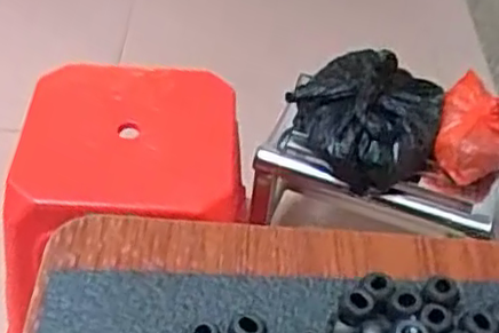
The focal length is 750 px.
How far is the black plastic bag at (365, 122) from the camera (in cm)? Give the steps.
Edges: (329, 61), (419, 177)
Physical size ≈ 18.2 cm
Size in the image = √((419 − 329)² + (177 − 61)²) = 147 px
Distance = focal length × physical size ÷ size in the image = 750 × 18.2 ÷ 147 = 92.9 cm
